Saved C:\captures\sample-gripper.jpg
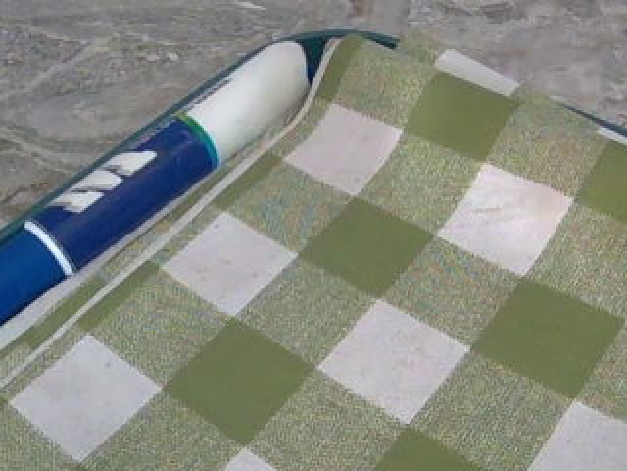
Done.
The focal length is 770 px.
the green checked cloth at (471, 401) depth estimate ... 16 centimeters.
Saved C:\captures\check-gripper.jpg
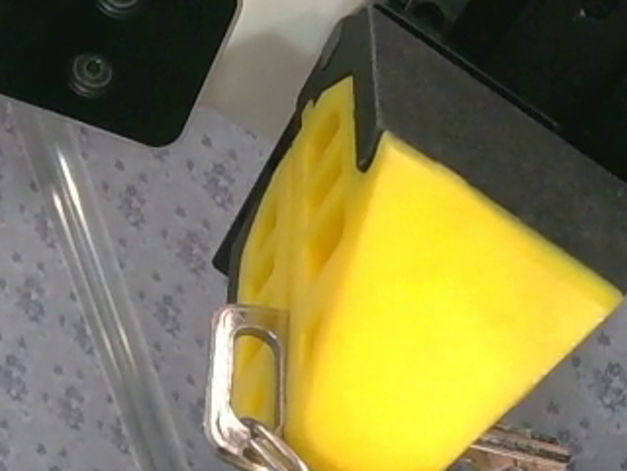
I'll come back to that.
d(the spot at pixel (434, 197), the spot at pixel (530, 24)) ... 6 centimeters.
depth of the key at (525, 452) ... 10 centimeters.
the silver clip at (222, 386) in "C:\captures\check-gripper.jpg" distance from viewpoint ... 9 centimeters.
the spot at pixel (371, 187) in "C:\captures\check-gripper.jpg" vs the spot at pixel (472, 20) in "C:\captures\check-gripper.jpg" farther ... The spot at pixel (472, 20) in "C:\captures\check-gripper.jpg".
